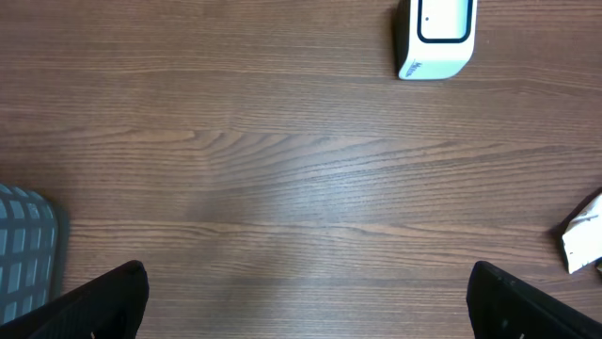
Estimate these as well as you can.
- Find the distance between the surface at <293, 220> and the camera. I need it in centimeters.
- 40.8 cm.
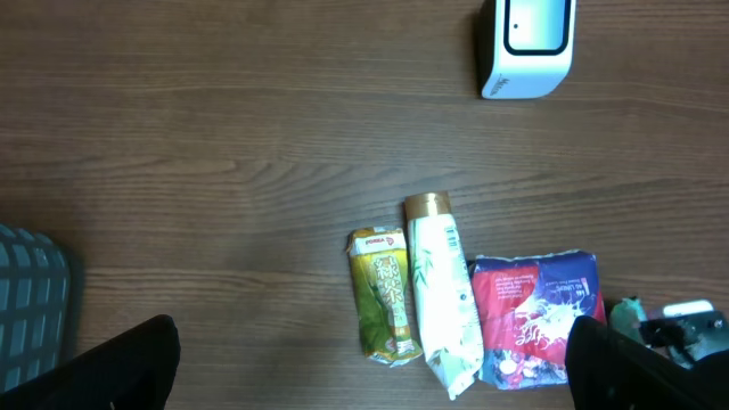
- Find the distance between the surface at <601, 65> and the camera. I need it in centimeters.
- 47.4 cm.
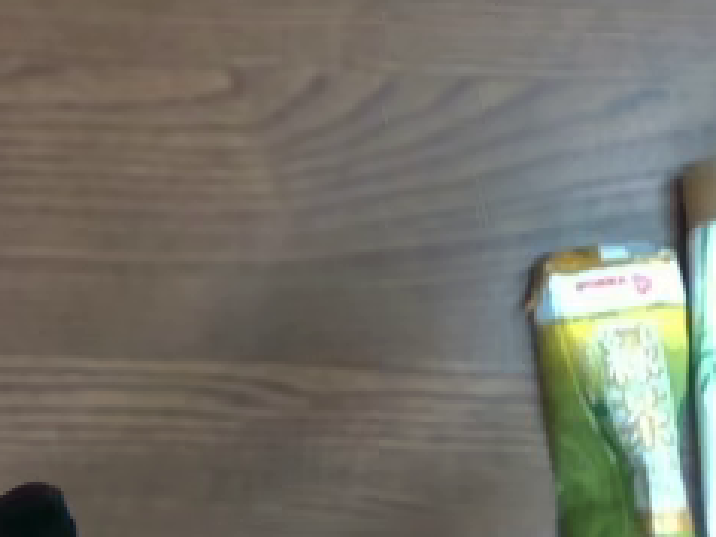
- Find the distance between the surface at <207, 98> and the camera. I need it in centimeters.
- 43.5 cm.
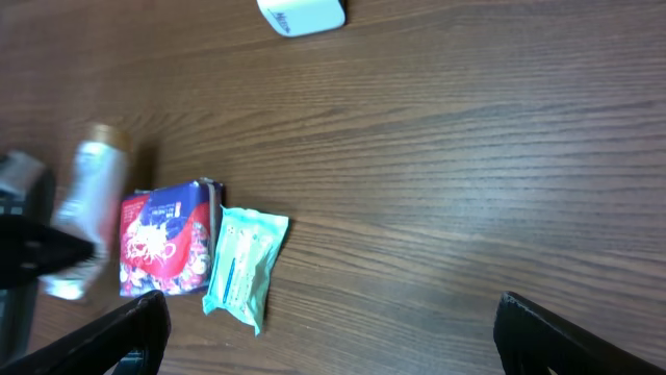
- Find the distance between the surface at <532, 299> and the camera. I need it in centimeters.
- 27.7 cm.
